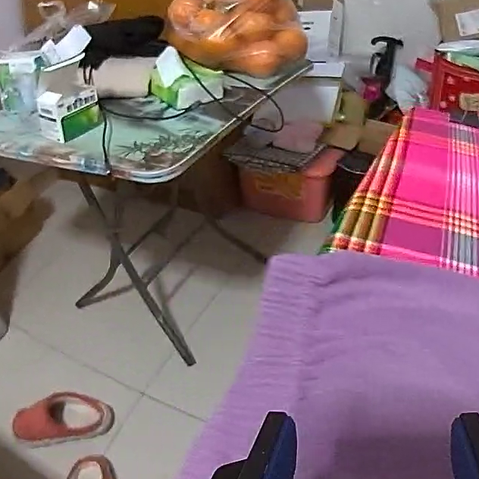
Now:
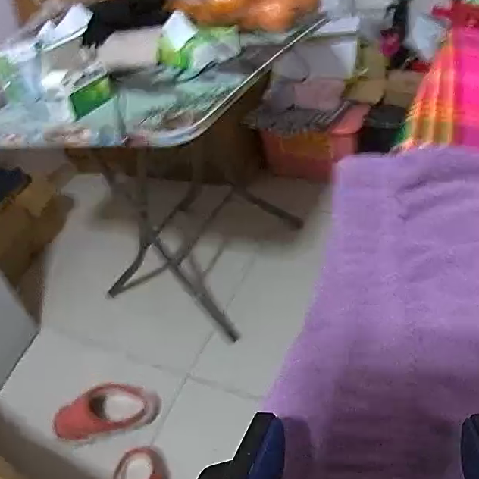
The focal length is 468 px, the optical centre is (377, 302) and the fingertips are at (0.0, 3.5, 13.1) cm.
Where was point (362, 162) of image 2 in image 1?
[288, 260]
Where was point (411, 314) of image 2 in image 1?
[306, 390]
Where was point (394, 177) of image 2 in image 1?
[313, 276]
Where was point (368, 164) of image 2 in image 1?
[293, 262]
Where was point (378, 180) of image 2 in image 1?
[299, 277]
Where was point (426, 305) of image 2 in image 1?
[320, 386]
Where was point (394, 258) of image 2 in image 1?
[301, 344]
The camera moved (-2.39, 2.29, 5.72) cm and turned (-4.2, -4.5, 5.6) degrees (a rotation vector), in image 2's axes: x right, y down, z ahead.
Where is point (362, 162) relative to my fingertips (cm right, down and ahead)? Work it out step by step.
In image 1: (288, 260)
Lens distortion: small
With the camera's turn undone = (288, 260) rotated by (4.2, 4.5, -5.6) degrees = (320, 233)
Shift in y = 233 − 162 = 71 px
Pixels from centre = 233 − 302 = -69 px
Depth = (focal length × move down − pixels from centre × move ahead) ÷ shift = (468 × 2.29 − (-69) × 5.72) ÷ 71 = (1071.72 − (-394.68)) ÷ 71 = 1466.4 ÷ 71 = 20.7 cm
Right of the camera ≈ -0.7 cm
Down from the camera ≈ -6.4 cm
From the fingertips = (right, down, depth) − fingertips = (-0.7, -6.4, 20.7) − (0.0, 3.5, 13.1) = (-0.7, -9.9, 7.6) cm
Would closing now pinch that exact spot? no
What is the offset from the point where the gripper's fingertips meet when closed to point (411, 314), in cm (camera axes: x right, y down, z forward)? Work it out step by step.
In image 1: (306, 390)
Lens distortion: small
With the camera's turn undone = (306, 390) rotated by (4.2, 4.5, -5.6) degrees = (351, 359)
Shift in x = 351 − 411 = -60 px
Pixels from centre = 351 − 377 = -26 px
Depth = (focal length × move right − pixels from centre × move ahead) ÷ shift = (468 × (-2.39) − (-26) × 5.72) ÷ (-60) = (-1118.52 − (-148.72)) ÷ (-60) = -969.8 ÷ (-60) = 16.2 cm
Right of the camera = (x − centre x) × depth ÷ focal length = (411 − 377) × 16.2 ÷ 468 = 1.2 cm
Down from the camera = (y − centre y) × depth ÷ focal length = (314 − 302) × 16.2 ÷ 468 = 0.4 cm
From the fingertips = (right, down, depth) − fingertips = (1.2, 0.4, 16.2) − (0.0, 3.5, 13.1) = (1.2, -3.1, 3.1) cm
Would closing now pinch that exact spot? no
